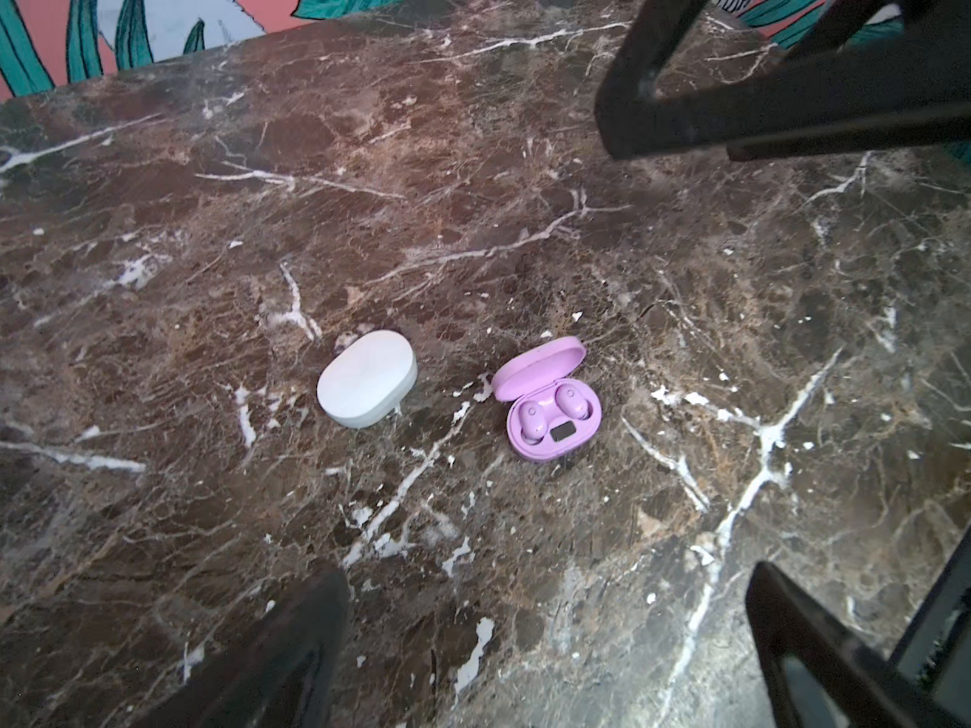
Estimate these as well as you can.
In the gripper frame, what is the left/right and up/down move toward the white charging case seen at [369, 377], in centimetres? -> 9.9 cm to the left / 3.4 cm down.
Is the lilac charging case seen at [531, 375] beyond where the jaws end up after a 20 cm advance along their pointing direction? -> No.
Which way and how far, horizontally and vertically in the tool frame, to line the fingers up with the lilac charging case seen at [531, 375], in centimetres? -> 0.4 cm to the left / 3.2 cm down.
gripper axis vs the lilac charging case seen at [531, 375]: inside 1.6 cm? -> No.
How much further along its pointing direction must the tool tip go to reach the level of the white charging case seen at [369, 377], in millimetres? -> 149 mm.
